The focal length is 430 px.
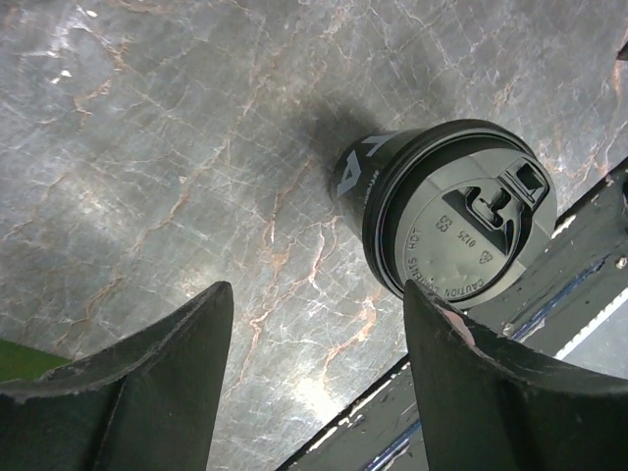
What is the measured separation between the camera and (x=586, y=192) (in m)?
0.350

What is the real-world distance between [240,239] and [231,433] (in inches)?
5.71

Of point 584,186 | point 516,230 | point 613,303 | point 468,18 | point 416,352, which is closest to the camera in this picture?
point 416,352

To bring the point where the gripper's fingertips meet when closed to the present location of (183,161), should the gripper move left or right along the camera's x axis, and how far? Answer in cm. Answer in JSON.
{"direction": "left", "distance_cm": 7.4}

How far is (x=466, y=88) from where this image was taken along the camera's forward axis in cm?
28.2

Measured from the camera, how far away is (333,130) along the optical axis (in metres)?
0.261

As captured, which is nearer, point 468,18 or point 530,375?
point 530,375

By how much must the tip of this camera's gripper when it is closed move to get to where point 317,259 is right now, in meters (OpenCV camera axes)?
(0.002, -0.003, 0.135)

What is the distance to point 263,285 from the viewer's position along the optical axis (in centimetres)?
27.7

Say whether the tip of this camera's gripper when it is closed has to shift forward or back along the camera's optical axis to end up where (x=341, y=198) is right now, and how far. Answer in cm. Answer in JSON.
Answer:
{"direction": "forward", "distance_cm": 8.6}

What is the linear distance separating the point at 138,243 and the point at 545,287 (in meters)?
0.326

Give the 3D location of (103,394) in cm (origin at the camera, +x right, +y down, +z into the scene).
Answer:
(-3.0, 2.3, 6.1)

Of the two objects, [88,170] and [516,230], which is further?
[88,170]

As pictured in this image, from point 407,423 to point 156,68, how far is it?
32.4 centimetres

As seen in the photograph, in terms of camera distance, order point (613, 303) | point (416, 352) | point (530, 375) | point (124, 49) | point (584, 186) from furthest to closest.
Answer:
1. point (613, 303)
2. point (584, 186)
3. point (124, 49)
4. point (416, 352)
5. point (530, 375)

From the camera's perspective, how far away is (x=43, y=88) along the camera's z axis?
20.8 cm

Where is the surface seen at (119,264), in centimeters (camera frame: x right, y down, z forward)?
(-11.1, 1.7, 24.4)

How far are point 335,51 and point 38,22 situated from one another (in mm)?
149

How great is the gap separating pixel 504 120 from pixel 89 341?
0.309 m

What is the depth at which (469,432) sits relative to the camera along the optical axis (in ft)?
0.265

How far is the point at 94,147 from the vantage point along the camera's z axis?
22.3 centimetres

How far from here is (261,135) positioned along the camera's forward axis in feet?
0.814

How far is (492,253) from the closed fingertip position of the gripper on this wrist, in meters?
0.092

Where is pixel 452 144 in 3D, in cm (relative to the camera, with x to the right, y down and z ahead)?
(5.7, -3.7, 17.3)

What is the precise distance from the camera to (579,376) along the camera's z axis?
0.227 feet

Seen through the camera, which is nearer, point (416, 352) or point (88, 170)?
point (416, 352)

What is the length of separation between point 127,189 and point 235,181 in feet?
0.195
